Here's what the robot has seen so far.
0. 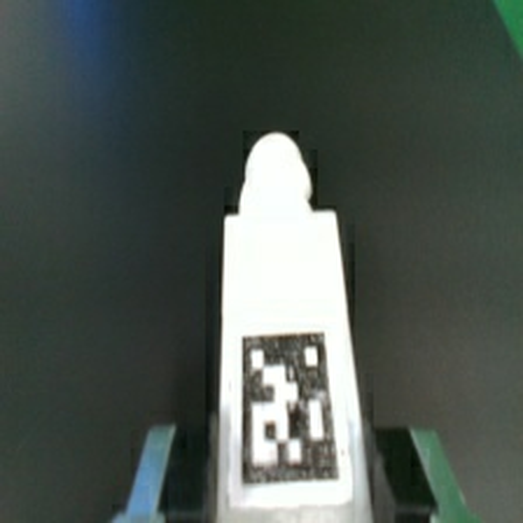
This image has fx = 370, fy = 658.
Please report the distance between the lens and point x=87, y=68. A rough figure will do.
approx. 18 centimeters

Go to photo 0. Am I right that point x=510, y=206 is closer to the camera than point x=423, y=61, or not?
yes

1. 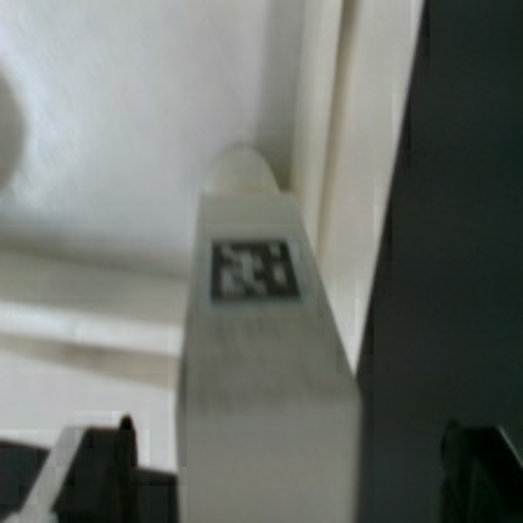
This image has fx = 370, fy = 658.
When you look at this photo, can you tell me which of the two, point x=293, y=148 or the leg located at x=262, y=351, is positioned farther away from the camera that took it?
point x=293, y=148

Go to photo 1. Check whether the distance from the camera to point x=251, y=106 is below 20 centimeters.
yes

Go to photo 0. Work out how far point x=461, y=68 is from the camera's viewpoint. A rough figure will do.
approx. 18 centimeters

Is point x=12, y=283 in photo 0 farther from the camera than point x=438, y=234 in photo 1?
no

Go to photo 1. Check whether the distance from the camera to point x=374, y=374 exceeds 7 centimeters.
yes

